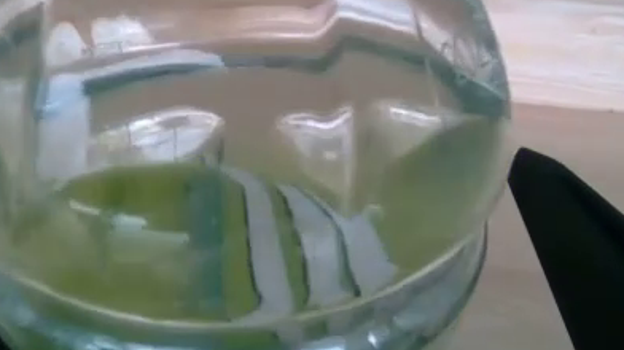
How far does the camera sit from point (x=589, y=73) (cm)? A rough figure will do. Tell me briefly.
It's about 45 centimetres away.

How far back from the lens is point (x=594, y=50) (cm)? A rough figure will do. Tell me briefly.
It's 44 centimetres away.

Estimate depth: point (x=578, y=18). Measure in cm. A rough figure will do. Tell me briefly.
43 centimetres.

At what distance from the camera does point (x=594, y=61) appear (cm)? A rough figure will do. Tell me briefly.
Roughly 44 centimetres.

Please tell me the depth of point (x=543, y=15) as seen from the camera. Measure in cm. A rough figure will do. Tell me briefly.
It's 43 centimetres away.

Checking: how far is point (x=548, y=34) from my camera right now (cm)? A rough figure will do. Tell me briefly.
I'd say 44 centimetres.

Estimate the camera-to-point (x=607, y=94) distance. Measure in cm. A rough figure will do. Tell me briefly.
Roughly 46 centimetres from the viewpoint.

